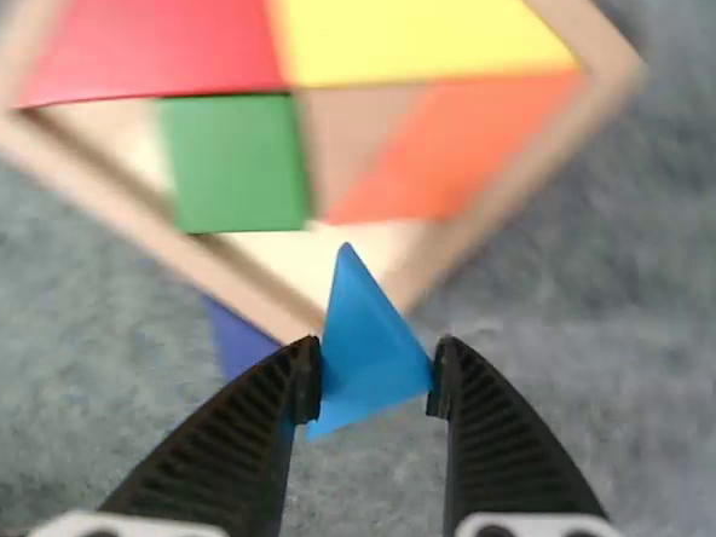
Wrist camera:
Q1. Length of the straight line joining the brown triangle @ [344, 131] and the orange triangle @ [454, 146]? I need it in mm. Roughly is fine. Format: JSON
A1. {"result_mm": 29}

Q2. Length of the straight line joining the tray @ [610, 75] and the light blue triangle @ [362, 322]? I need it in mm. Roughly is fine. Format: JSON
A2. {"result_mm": 88}

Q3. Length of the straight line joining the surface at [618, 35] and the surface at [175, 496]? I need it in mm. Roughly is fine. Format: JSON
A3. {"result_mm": 138}

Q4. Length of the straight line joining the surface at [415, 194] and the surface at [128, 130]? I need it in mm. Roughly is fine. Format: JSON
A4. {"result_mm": 79}

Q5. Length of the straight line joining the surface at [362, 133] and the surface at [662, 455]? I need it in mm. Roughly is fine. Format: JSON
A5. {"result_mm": 161}

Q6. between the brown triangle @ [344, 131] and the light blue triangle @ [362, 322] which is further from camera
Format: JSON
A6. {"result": "brown triangle"}

